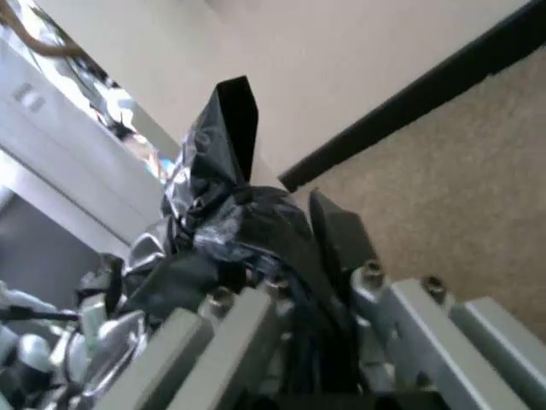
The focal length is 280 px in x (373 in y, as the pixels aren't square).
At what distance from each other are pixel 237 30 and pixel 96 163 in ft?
3.24

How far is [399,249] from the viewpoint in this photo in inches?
15.71

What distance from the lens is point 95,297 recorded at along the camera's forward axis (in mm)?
343

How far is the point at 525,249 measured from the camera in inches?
10.86

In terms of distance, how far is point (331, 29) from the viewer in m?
0.46

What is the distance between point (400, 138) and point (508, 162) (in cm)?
19.0

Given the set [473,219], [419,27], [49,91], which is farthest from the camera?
[49,91]

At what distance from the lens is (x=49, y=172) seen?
1118 millimetres

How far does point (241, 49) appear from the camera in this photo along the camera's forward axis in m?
0.55

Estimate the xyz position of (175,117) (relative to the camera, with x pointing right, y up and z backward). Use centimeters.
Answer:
(-26.3, 18.6, -77.7)

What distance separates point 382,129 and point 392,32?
0.14 m

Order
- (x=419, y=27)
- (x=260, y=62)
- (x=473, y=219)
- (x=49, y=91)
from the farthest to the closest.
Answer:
(x=49, y=91)
(x=260, y=62)
(x=419, y=27)
(x=473, y=219)

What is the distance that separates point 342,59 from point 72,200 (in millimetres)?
1205

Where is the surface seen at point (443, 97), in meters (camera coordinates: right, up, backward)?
(0.286, 0.132, -0.448)

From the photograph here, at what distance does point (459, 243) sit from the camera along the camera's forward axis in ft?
1.09

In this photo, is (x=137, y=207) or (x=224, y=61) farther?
(x=137, y=207)

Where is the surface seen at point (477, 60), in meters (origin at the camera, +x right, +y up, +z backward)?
(0.305, 0.159, -0.398)

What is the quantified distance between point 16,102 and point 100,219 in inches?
17.68

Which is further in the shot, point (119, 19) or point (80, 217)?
point (80, 217)

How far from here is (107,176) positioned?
1.24 m

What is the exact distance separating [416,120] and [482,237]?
22.4 cm

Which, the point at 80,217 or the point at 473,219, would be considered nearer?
the point at 473,219

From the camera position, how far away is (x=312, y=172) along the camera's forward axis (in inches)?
27.08
